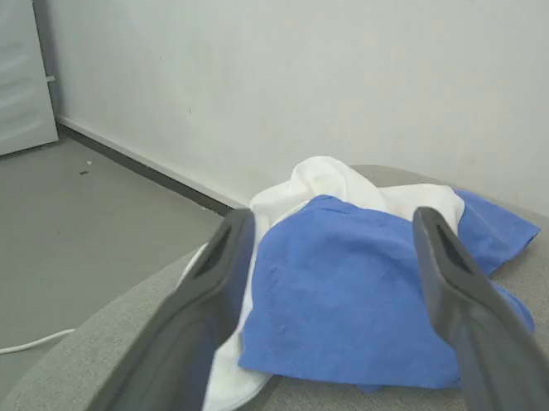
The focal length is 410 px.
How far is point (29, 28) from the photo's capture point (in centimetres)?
141.3

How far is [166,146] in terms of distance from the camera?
1272 millimetres

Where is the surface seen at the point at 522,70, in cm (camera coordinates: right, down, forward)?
(36.8, -20.3, 54.3)

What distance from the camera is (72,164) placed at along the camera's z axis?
156.1 centimetres

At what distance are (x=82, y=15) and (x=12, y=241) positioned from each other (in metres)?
0.696

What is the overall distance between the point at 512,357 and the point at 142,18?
1.235 meters

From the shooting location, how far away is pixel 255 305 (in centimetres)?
27.5

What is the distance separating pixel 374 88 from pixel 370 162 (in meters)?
0.149

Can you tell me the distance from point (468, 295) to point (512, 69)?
618 mm

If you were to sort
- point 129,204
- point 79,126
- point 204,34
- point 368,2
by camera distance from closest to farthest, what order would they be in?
point 368,2 < point 204,34 < point 129,204 < point 79,126

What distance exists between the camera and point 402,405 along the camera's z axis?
0.806ft

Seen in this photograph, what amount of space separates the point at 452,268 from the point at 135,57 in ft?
4.184

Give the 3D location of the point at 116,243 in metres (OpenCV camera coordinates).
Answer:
(-0.396, 0.096, 1.123)

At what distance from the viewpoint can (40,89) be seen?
1511mm

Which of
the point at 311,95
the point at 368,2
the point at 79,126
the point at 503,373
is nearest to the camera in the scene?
the point at 503,373

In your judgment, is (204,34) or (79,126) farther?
(79,126)

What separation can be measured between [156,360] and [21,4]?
164.6 cm

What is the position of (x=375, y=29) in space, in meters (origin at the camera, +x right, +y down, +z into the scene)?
(0.175, -0.310, 0.682)

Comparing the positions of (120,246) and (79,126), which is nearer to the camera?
(120,246)

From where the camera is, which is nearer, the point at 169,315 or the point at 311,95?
the point at 169,315

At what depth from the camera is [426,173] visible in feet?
2.342

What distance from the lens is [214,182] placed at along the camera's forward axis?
1179 mm

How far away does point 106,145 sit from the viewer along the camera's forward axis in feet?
4.981
